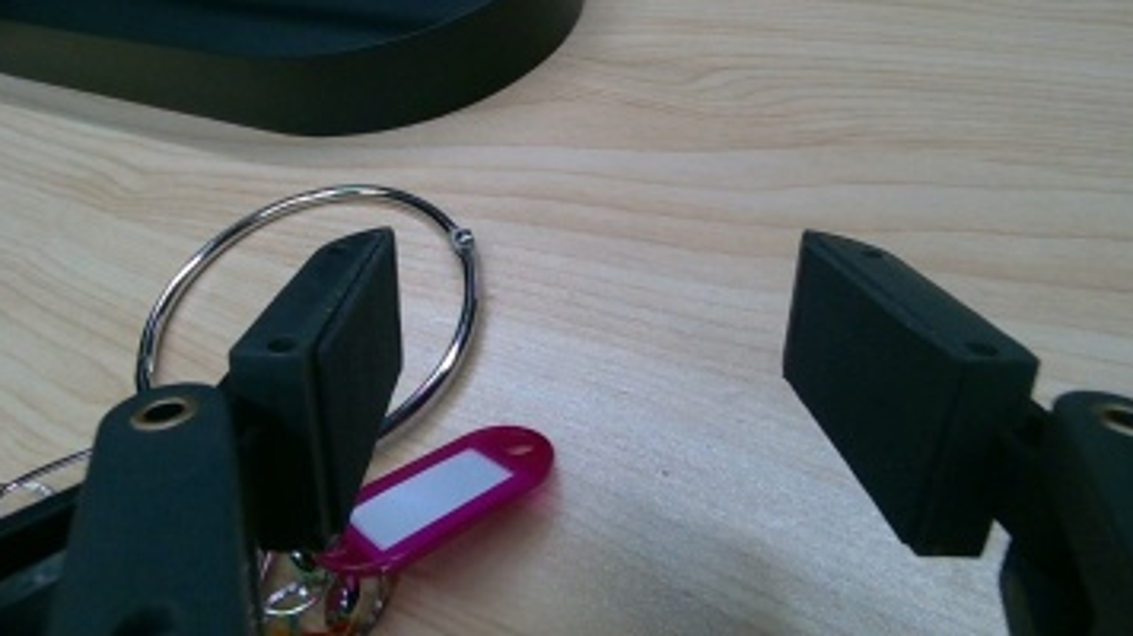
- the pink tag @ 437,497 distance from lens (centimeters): 12.1
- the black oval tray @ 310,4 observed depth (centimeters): 27.9
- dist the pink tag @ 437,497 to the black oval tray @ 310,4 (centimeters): 22.5
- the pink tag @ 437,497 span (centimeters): 4.7
